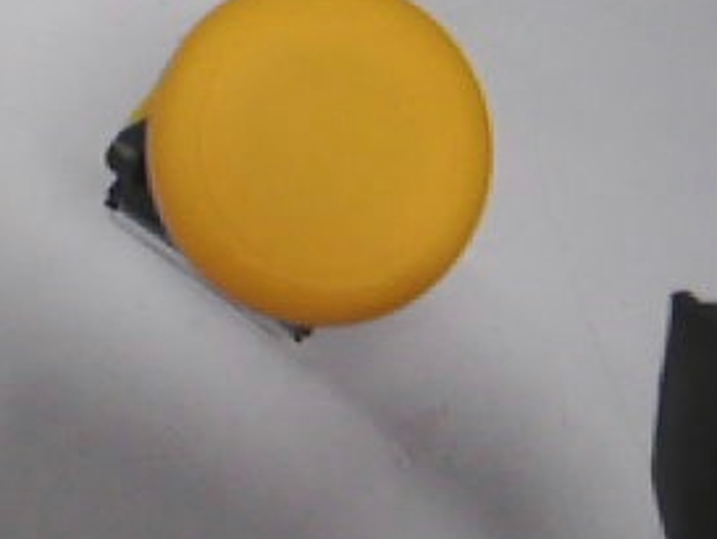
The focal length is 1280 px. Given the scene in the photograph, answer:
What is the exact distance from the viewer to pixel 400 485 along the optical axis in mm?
216

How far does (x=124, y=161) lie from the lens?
0.171 meters

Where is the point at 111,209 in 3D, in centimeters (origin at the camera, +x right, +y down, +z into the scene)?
(-4.0, -1.0, 20.7)

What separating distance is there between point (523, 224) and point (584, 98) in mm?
25

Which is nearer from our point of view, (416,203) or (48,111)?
(416,203)

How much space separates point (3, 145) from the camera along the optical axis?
0.205m

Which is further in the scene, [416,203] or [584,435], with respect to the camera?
[584,435]

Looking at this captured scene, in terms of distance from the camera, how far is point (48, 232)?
0.675ft

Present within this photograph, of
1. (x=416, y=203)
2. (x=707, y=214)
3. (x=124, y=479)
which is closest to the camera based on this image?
(x=416, y=203)

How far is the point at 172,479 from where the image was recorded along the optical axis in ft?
0.683

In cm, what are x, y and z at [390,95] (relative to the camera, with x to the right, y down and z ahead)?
(0.4, -1.9, 14.2)

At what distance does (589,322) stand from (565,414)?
0.016 meters

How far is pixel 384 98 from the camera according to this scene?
0.464ft

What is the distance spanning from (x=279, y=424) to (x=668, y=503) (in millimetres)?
97

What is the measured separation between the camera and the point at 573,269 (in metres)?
0.223

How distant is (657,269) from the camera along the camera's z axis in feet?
0.744

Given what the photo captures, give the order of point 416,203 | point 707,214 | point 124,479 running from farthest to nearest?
point 707,214
point 124,479
point 416,203

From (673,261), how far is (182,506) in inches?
3.64

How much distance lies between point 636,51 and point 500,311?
0.053m

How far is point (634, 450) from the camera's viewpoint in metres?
0.224

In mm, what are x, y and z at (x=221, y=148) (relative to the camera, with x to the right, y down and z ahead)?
(-15, -13, 137)

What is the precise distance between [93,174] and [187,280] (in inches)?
0.91
